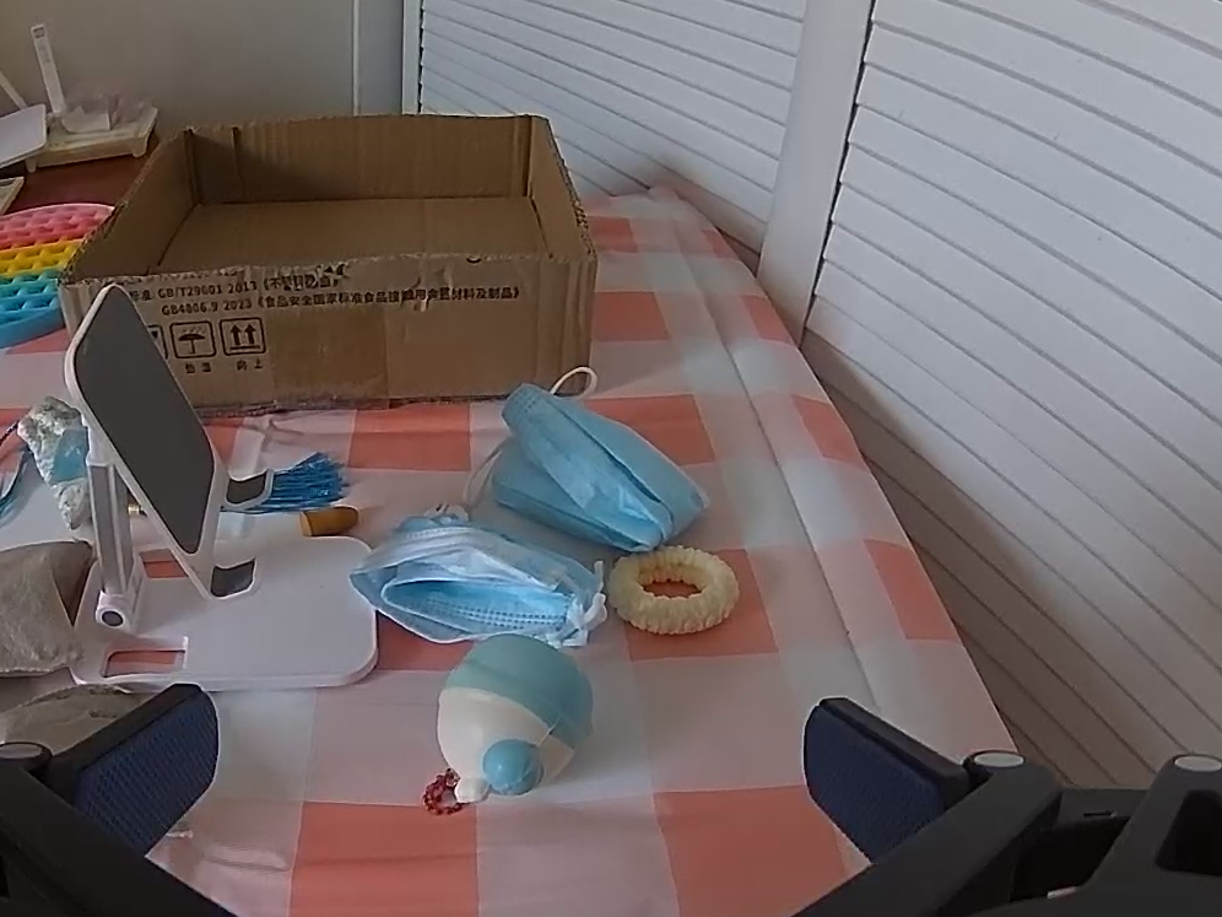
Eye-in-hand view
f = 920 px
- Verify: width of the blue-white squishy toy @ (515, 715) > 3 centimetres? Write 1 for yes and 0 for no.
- 1
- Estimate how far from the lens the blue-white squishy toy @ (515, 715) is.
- 259 millimetres
